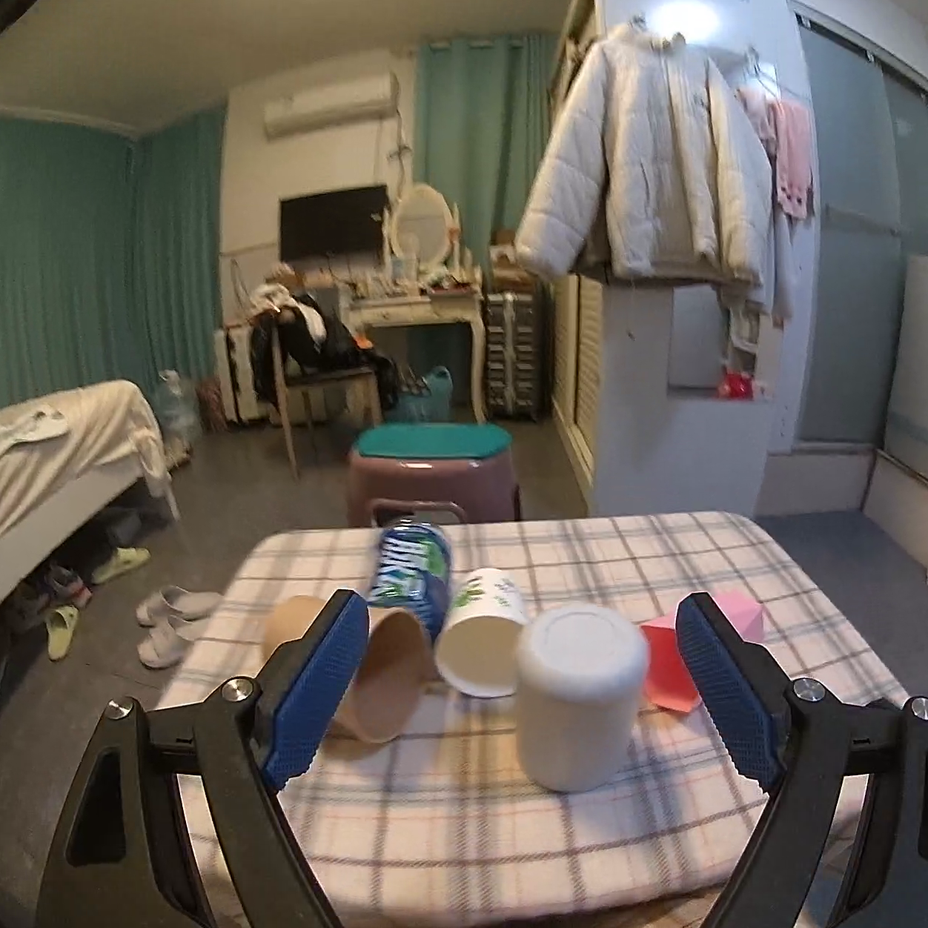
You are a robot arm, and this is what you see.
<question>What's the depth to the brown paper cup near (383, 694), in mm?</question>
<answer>Roughly 285 millimeters</answer>
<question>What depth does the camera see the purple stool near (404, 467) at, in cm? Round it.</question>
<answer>Roughly 82 centimeters</answer>
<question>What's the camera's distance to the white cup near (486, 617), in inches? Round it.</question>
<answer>Roughly 11 inches</answer>
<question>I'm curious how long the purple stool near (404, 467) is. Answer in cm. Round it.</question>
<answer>Roughly 32 centimeters</answer>
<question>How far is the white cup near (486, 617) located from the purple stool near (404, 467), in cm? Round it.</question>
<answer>Roughly 58 centimeters</answer>
